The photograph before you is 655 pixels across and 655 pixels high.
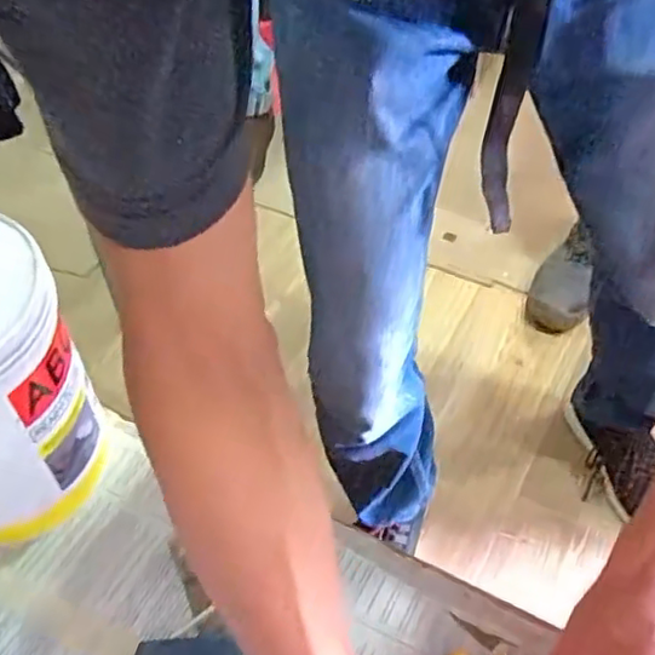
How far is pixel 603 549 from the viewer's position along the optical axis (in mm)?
978

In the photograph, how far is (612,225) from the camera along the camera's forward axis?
2.224ft

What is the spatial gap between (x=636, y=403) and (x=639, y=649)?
2.221 feet

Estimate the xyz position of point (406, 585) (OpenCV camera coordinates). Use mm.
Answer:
(60, 198, 545)

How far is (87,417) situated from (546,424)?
0.77m

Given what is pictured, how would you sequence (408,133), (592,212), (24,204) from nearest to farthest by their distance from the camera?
1. (408,133)
2. (592,212)
3. (24,204)

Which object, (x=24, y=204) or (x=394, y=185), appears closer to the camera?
(x=394, y=185)

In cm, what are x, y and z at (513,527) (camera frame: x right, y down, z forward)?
(26.1, 28.2, 101.1)

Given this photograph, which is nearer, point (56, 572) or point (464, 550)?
point (56, 572)

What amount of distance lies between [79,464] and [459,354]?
801 millimetres

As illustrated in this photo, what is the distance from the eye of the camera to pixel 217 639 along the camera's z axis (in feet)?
1.70

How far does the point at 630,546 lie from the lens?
0.35 m

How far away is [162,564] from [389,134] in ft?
1.19

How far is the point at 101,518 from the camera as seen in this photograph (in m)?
0.59

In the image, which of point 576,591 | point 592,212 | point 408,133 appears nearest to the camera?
point 408,133

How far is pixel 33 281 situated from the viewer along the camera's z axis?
487 millimetres

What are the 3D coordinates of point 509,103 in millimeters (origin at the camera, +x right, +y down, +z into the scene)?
(124, -152, 526)

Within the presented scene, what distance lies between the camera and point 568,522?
1007 millimetres

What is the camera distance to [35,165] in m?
1.36

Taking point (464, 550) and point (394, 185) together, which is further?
point (464, 550)

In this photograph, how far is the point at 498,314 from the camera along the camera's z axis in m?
1.29

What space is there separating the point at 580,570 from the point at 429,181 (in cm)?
64.7

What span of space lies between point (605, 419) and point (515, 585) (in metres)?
0.26
